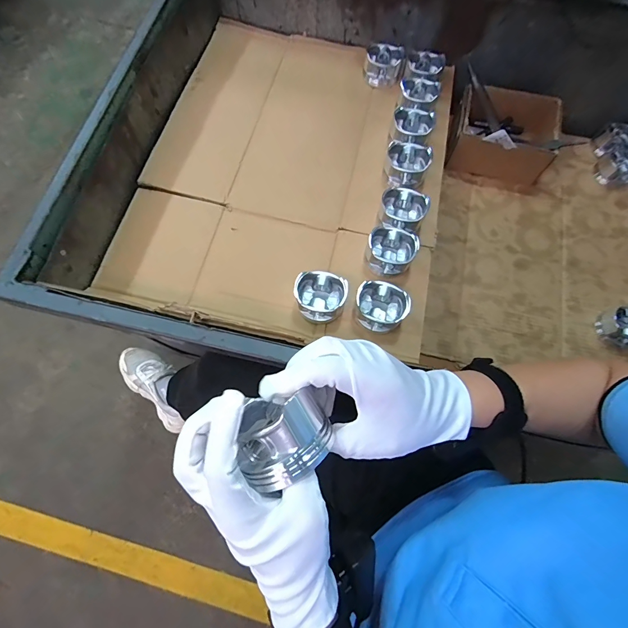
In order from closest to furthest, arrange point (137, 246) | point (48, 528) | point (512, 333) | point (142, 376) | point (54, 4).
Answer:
point (137, 246), point (512, 333), point (142, 376), point (48, 528), point (54, 4)

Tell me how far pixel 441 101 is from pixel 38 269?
733 mm

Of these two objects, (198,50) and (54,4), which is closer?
(198,50)

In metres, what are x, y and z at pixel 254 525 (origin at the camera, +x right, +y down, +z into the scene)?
(-0.038, 0.135, 0.215)

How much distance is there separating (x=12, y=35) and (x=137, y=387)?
1.629 meters

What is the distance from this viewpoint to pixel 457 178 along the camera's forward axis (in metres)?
0.765

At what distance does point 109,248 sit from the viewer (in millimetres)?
559

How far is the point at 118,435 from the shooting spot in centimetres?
100.9

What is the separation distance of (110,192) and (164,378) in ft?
1.382

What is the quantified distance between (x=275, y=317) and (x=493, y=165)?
57.1cm

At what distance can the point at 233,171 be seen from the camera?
604 mm

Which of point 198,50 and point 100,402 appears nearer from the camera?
point 198,50

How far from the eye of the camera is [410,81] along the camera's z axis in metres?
0.639

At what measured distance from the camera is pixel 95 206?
51.8 cm

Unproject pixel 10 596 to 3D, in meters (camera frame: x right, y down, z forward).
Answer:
(-0.813, 0.756, 0.905)

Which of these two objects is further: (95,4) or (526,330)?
(95,4)

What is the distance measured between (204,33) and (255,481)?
2.757 ft

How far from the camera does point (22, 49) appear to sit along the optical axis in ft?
4.529

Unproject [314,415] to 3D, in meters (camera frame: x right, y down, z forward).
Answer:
(0.001, 0.076, 0.254)

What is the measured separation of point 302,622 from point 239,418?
148 millimetres

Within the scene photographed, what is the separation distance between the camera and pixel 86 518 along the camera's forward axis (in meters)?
0.956

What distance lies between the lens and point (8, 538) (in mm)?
942

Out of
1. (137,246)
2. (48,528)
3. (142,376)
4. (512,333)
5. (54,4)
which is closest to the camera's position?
(137,246)
